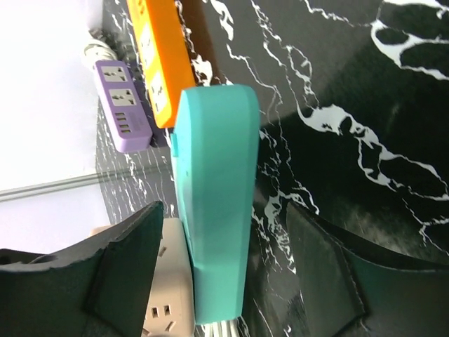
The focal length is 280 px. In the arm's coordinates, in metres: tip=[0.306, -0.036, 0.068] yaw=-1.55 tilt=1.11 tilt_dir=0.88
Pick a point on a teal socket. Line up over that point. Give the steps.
Teal socket: at (214, 210)
Spot straight below the gripper: (224, 207)
Gap right in the picture ~ 0.013 m (as if seen from straight overhead; perspective puts the point's pixel left of the landing spot)
Gap up in the picture ~ 0.006 m
Picture right, in the arm's axes = (cos(yaw), sin(yaw)) = (cos(-1.55), sin(-1.55)) = (0.021, -1.000)
Picture up, in the arm's axes = (-sin(yaw), cos(yaw)) = (1.000, 0.021)
Move = gap right * picture right + gap up * picture up = 0.013 * (0.021, -1.000) + 0.006 * (1.000, 0.021) = (0.006, -0.013) m
Goal = tip + move = (0.306, -0.036) + (0.006, -0.013) = (0.312, -0.049) m
Distance to move = sqrt(0.006**2 + (-0.013)**2) = 0.014 m
Lined up before moving (within 0.02 m)? 0.014 < 0.02, so yes
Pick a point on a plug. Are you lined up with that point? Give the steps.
Plug: at (168, 281)
Spot straight below the gripper: (224, 207)
Gap right in the picture ~ -0.003 m
Gap up in the picture ~ -0.035 m
Picture right, in the arm's axes = (cos(yaw), sin(yaw)) = (cos(-1.55), sin(-1.55)) = (0.021, -1.000)
Picture up, in the arm's axes = (-sin(yaw), cos(yaw)) = (1.000, 0.021)
Move = gap right * picture right + gap up * picture up = -0.003 * (0.021, -1.000) + (-0.035) * (1.000, 0.021) = (-0.035, 0.002) m
Goal = tip + move = (0.306, -0.036) + (-0.035, 0.002) = (0.271, -0.034) m
Distance to move = sqrt((-0.035)**2 + 0.002**2) = 0.035 m
Lined up (within 0.02 m)? 0.035 >= 0.02, so no
